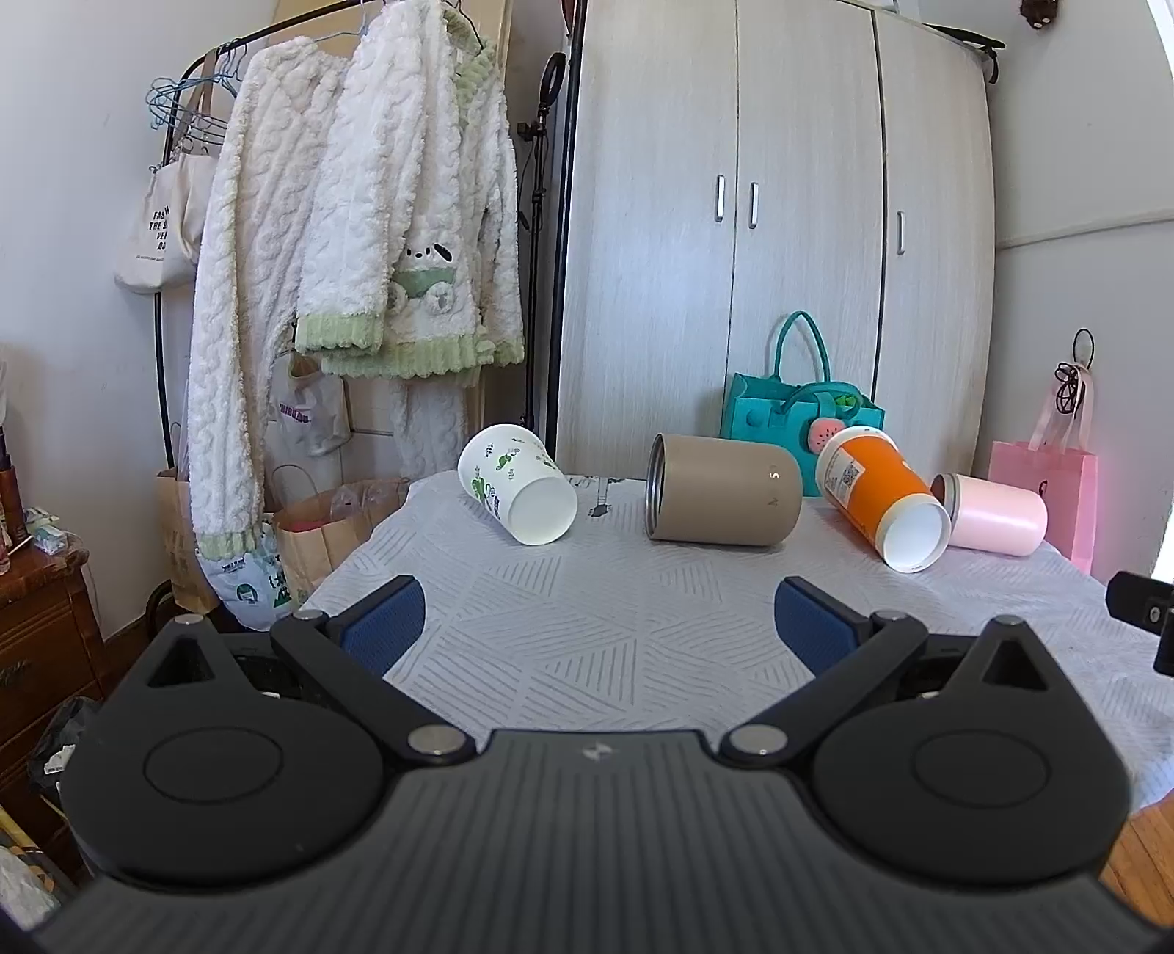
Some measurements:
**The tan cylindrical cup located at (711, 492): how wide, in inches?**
About 2.8 in across.

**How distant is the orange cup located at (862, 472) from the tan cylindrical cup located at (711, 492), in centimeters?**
It comes to 14.5 cm.

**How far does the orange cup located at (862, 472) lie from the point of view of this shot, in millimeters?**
About 402 mm from the camera.

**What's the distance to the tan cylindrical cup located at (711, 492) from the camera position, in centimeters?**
The depth is 35.7 cm.

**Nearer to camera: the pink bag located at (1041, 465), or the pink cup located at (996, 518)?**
The pink cup, by the look of it.

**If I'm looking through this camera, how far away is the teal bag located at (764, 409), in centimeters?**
90.8 cm, roughly.

